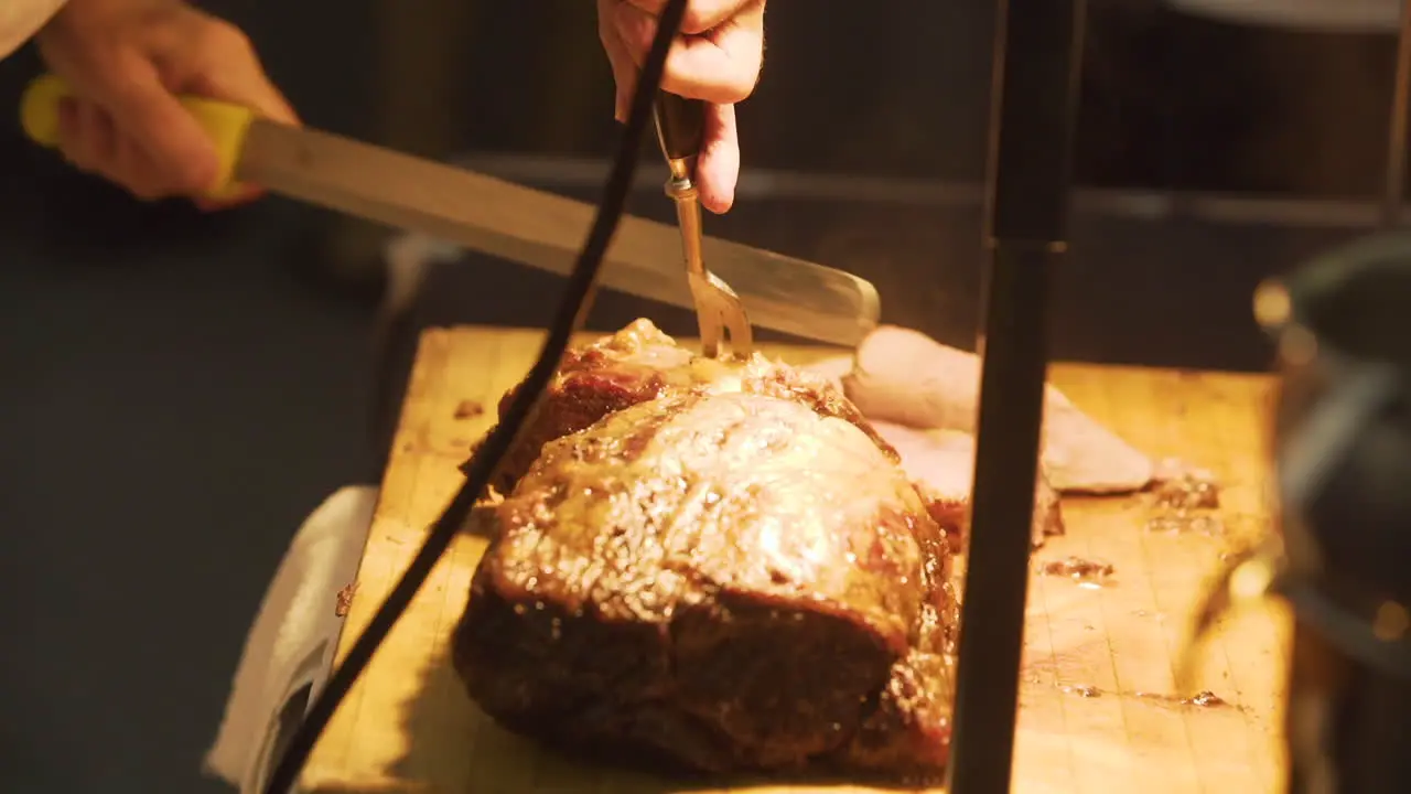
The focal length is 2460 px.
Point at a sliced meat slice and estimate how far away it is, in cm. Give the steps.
Location: (952, 403)
Edge pixels: (857, 357), (1153, 476)
Apparent size = sqrt((1153 - 857)^2 + (476 - 357)^2) = 319 px
Real size ≈ 16.9 cm
Distance = focal length * real size / apparent size = 2460 * 16.9 / 319 = 130.3 cm
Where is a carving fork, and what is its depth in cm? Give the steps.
Location: (689, 217)
Edge pixels: (664, 90), (736, 356)
Apparent size = sqrt((736 - 664)^2 + (356 - 90)^2) = 276 px
Real size ≈ 12.3 cm
Distance = focal length * real size / apparent size = 2460 * 12.3 / 276 = 109.6 cm
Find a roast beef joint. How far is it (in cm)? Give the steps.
Location: (719, 571)
Edge pixels: (477, 528), (956, 609)
Apparent size = sqrt((956 - 477)^2 + (609 - 528)^2) = 486 px
Real size ≈ 19.2 cm
Distance = focal length * real size / apparent size = 2460 * 19.2 / 486 = 97.2 cm
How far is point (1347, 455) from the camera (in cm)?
73.5
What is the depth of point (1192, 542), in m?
1.209
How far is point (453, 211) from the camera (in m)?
1.174
